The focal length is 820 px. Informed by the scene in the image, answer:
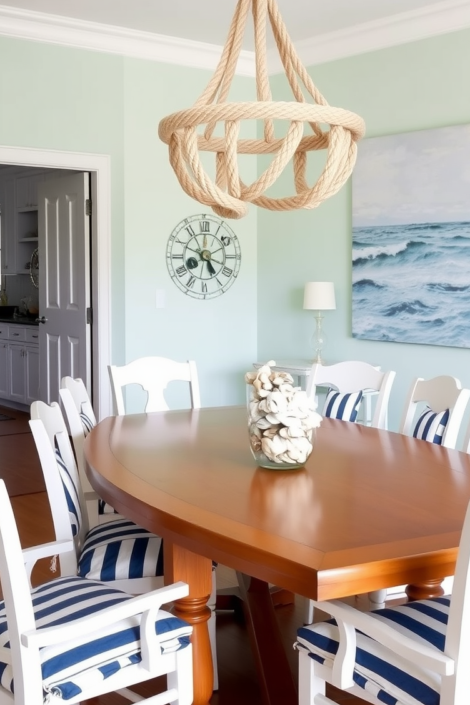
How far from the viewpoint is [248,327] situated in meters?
6.15

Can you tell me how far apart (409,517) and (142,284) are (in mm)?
3874

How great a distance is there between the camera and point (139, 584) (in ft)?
8.11

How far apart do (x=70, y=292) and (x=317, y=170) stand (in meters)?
1.93

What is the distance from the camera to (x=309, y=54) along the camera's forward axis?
5.49m

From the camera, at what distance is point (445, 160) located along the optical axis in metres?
4.70

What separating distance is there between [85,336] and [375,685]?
415cm

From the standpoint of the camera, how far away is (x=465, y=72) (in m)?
4.61

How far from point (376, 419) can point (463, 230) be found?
5.66ft

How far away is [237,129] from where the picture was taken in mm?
2286

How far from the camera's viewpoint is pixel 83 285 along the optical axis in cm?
563

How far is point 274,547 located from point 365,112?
4058 mm

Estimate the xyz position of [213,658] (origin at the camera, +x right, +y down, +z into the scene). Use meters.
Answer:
(-0.07, 0.96, 2.64)

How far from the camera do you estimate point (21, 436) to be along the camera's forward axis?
22.9ft

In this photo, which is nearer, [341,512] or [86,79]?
[341,512]

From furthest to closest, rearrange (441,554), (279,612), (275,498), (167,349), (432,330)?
(167,349)
(432,330)
(279,612)
(275,498)
(441,554)

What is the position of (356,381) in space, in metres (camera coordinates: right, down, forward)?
(0.53, 0.13, 3.62)

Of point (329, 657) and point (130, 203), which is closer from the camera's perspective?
point (329, 657)

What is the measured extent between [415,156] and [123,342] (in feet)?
7.38

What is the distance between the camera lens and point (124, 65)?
5357 mm

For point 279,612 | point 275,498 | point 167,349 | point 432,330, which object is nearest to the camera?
point 275,498

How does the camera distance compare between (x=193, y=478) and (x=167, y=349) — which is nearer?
(x=193, y=478)

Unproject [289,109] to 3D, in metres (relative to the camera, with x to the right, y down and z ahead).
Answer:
(0.15, -0.65, 2.19)
